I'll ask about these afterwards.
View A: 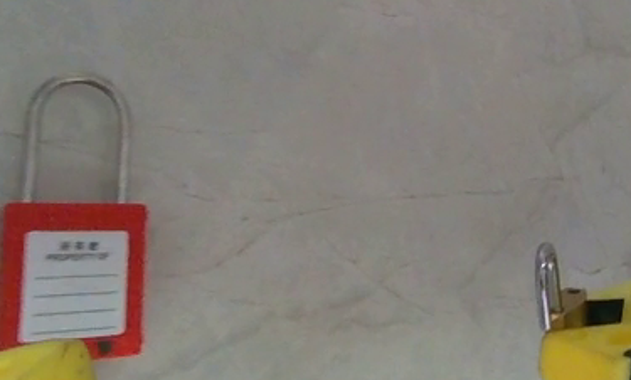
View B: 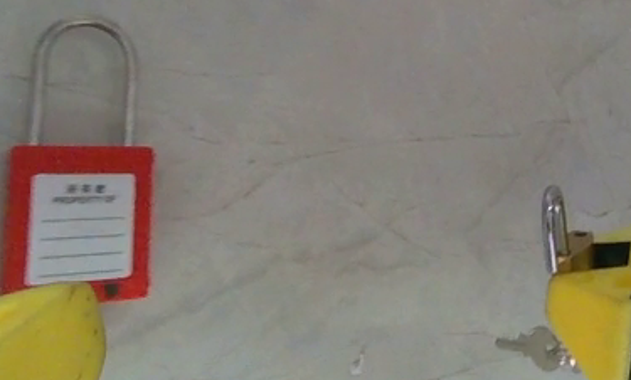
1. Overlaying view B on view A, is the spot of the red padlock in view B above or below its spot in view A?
Above.
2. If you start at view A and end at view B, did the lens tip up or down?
Down.
